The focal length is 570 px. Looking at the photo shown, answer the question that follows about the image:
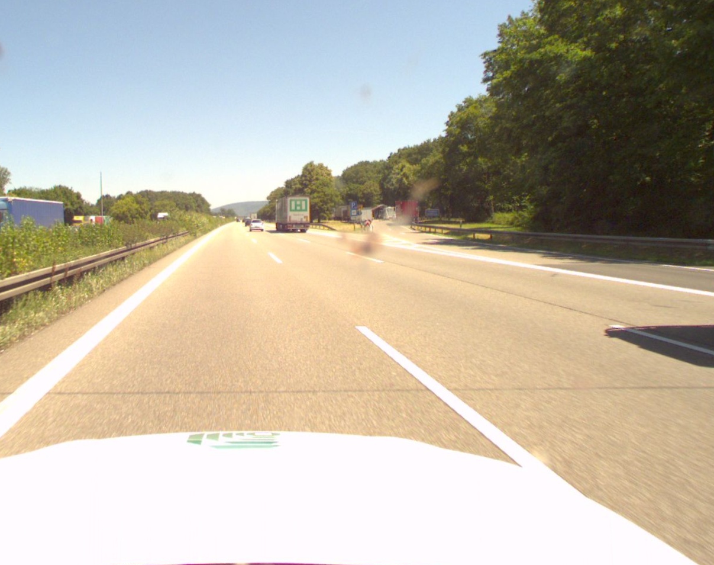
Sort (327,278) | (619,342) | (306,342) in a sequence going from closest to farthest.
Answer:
(306,342), (619,342), (327,278)

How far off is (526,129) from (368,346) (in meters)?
29.6

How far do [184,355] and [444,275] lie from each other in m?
10.5

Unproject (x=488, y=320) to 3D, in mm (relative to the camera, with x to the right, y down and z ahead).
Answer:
(1782, 507, 9176)

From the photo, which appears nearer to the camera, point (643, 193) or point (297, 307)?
point (297, 307)

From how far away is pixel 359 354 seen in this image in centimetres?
668

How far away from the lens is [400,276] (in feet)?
50.3

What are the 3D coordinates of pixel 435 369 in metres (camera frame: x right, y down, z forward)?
(0.69, 0.83, 6.14)

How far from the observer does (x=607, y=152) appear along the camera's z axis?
37.4 m

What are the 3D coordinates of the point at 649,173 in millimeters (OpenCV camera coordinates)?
(12642, -5010, 29186)

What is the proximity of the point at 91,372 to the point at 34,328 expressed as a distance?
105 inches

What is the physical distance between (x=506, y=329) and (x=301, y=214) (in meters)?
53.5

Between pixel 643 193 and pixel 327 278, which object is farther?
pixel 643 193

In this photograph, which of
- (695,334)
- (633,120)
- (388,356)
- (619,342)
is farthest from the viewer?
(633,120)

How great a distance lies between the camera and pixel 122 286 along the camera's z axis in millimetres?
12289

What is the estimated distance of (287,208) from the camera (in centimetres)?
6006

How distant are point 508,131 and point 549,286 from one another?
28.8 metres

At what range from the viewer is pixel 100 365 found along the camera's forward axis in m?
5.71

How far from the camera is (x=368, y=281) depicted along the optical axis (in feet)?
47.4

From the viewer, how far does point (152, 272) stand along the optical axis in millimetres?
15761

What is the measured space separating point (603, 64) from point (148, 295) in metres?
26.1

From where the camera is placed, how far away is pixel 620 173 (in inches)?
1204

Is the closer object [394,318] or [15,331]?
[15,331]
